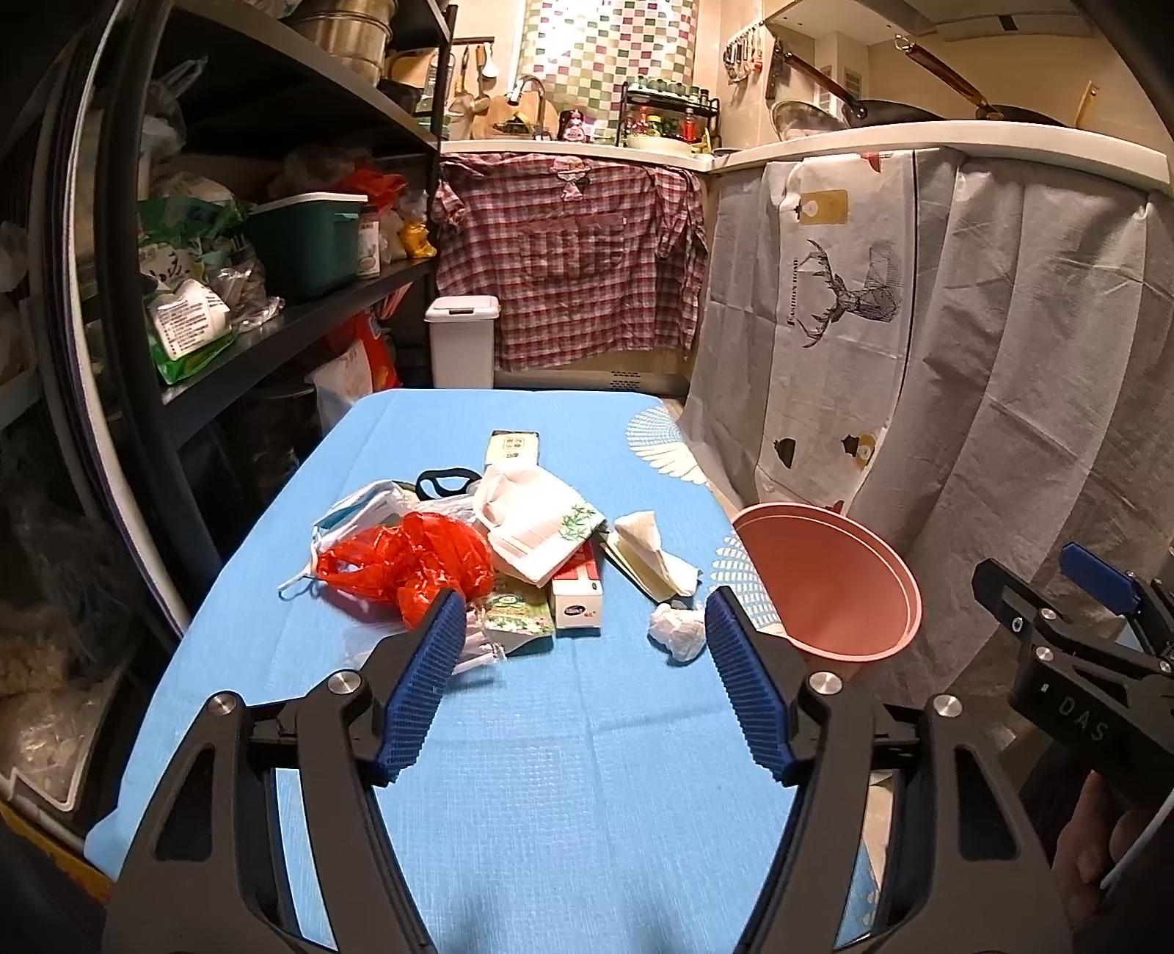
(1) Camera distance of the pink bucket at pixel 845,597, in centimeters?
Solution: 51.6
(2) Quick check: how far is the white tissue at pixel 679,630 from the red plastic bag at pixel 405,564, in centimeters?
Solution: 18.1
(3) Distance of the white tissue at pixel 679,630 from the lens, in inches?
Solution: 11.1
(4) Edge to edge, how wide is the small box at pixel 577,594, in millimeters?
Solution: 35
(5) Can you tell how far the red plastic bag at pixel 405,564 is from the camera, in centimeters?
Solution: 26.1
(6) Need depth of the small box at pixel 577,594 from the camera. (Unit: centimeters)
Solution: 30.6
